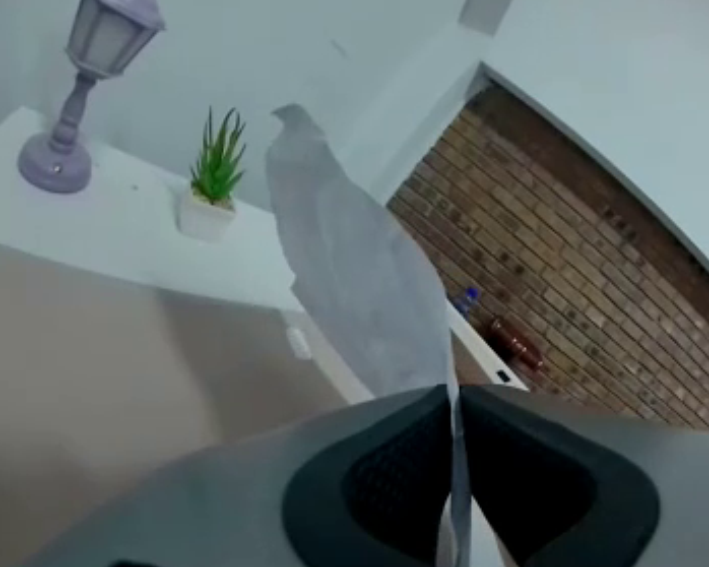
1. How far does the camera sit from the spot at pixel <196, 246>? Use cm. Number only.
31.5
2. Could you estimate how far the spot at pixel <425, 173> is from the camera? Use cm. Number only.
109.2
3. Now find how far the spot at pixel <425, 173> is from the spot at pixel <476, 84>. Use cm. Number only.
39.5
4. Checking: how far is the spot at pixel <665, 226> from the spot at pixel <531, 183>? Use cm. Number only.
58.4
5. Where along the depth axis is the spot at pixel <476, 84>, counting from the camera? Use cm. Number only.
91.1
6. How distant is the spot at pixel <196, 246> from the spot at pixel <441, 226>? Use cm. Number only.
94.7
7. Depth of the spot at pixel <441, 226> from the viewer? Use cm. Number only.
110.8
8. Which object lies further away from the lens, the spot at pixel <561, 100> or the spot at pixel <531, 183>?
spot at pixel <531, 183>
